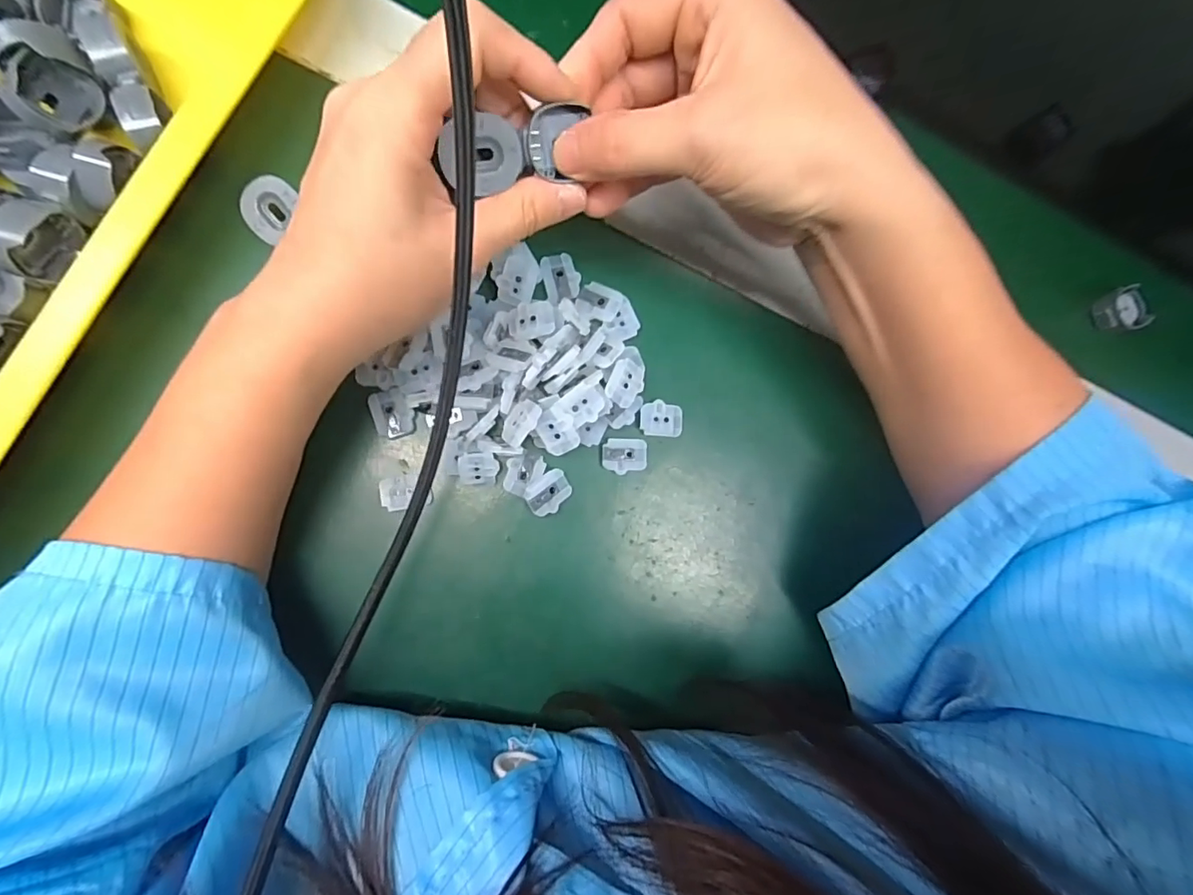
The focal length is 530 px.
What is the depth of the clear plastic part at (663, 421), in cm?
25.7
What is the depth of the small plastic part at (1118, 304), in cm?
30.9
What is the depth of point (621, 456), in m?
0.251
